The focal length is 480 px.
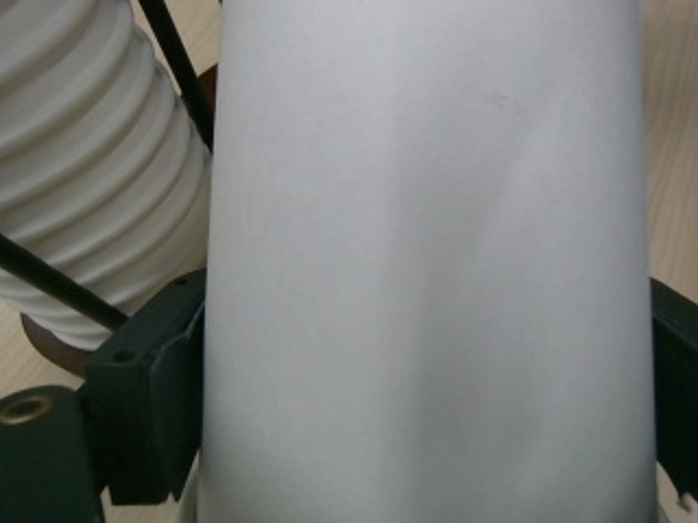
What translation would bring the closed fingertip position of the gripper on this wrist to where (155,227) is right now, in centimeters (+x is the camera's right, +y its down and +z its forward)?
(-7.2, -1.8, 3.3)

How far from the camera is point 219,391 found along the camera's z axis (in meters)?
0.07

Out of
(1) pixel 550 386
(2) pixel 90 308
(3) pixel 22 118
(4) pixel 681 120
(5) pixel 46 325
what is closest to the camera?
(1) pixel 550 386

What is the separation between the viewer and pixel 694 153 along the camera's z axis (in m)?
0.21

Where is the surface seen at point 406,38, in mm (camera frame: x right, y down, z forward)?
(6, -24, 50)

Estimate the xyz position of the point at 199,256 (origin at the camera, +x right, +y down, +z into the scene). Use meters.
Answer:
(-0.052, -0.002, 0.168)

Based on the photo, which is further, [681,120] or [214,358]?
[681,120]

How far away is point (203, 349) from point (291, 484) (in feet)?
0.09

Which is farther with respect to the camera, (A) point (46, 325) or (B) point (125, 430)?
(A) point (46, 325)

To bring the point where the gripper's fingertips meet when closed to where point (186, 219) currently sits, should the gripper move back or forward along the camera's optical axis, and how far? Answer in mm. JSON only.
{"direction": "forward", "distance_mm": 44}

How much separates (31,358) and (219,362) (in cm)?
17.2

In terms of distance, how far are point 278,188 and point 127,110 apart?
0.290 ft

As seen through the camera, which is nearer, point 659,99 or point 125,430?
point 125,430

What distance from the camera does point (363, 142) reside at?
0.05 metres

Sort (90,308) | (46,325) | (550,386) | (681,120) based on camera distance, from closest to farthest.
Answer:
(550,386), (90,308), (46,325), (681,120)

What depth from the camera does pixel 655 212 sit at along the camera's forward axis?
0.19 metres

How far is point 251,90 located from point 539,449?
55 millimetres

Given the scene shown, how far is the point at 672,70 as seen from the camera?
9.40 inches

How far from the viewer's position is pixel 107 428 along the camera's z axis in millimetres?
65

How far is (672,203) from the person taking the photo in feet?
0.64

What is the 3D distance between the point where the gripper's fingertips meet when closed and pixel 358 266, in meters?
0.06

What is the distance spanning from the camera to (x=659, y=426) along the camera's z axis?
0.214ft

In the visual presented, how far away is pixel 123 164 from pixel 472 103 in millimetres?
108

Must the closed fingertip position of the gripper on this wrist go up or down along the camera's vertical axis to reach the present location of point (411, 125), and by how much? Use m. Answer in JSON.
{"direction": "up", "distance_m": 0.022}

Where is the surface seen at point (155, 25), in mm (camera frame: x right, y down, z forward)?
(-55, -67, 136)

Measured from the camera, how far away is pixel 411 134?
51 mm

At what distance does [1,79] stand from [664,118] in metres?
0.26
